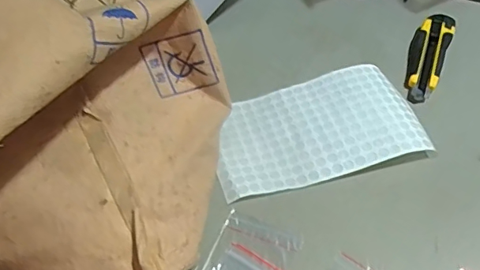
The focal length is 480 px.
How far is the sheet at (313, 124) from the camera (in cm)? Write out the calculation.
Edges: (217, 174), (417, 117)
Actual size across the line of sight ≈ 21.6 cm
Apparent size = √((417 − 217)² + (174 − 117)²) = 208 px
Distance = focal length × actual size / apparent size = 480 × 21.6 / 208 = 49.8 cm
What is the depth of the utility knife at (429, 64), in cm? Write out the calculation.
Edges: (441, 14), (411, 103)
Actual size across the line of sight ≈ 11.2 cm
Apparent size = √((441 − 411)² + (103 − 14)²) = 94 px
Distance = focal length × actual size / apparent size = 480 × 11.2 / 94 = 57.2 cm
